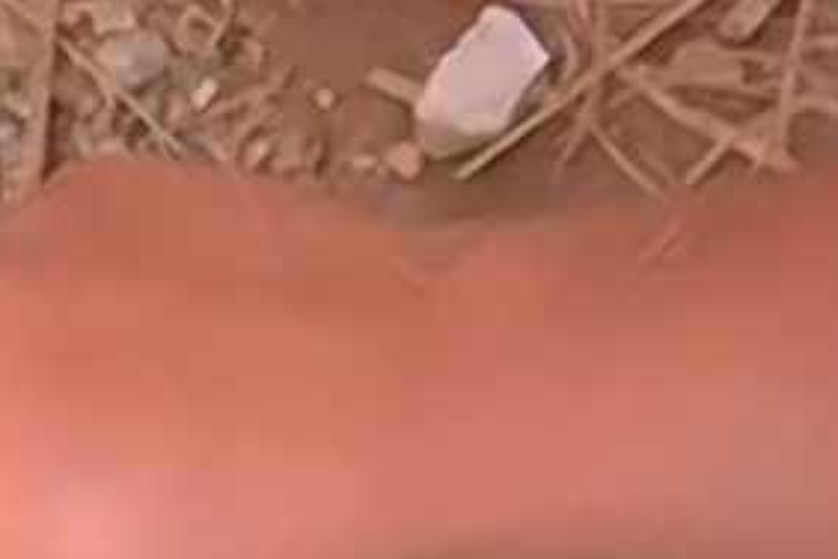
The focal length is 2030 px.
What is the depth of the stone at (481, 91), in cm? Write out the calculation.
Endpoints: (532, 29), (423, 151)
Real span: about 6.6 cm
Span in pixels = sqrt((532 - 423)^2 + (151 - 29)^2) = 164 px
Distance = focal length * real span / span in pixels = 2030 * 6.6 / 164 = 81.7 cm
